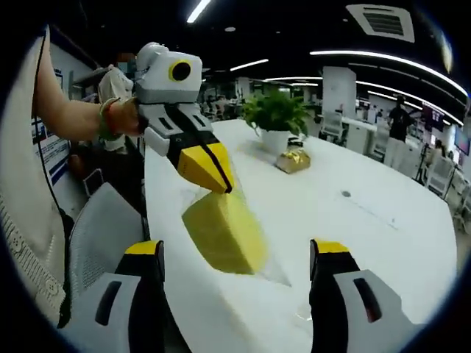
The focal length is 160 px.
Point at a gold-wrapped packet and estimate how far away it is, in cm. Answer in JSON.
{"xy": [293, 161], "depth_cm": 58.6}
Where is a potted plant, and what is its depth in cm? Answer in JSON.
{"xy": [278, 114], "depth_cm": 65.9}
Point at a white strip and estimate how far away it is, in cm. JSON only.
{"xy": [266, 60], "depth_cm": 416.0}
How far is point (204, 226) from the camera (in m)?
0.14
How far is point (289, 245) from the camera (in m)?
0.31
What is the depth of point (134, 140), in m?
0.93
